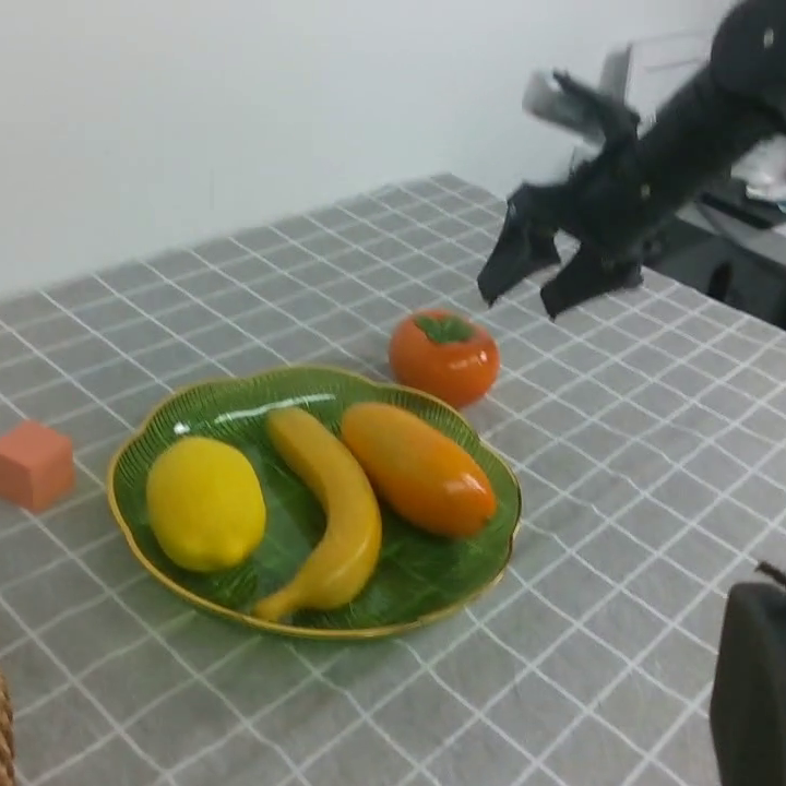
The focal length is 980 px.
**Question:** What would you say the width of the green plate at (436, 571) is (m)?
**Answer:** Around 0.24 m.

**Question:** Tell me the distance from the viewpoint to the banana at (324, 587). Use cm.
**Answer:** Around 54 cm.

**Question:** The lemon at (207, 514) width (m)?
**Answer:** Around 0.06 m.

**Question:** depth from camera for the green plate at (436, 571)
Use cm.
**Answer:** Around 59 cm.

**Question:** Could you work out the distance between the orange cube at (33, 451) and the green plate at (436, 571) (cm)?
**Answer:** Around 25 cm.

